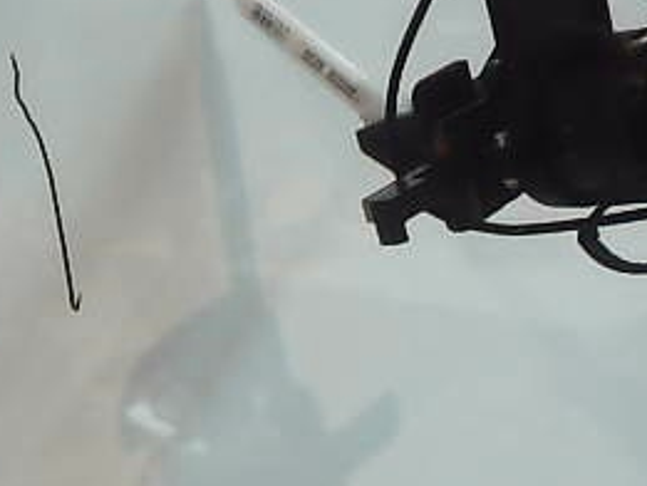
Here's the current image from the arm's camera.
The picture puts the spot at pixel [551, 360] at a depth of 70 cm.
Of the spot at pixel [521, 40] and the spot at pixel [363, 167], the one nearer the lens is the spot at pixel [521, 40].
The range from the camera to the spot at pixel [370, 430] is 64 cm.
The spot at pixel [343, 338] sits 62 cm from the camera.
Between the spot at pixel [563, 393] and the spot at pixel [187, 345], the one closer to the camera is the spot at pixel [187, 345].
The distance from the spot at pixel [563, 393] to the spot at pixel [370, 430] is 14 cm.
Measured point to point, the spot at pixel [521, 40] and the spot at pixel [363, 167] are 21 cm apart.
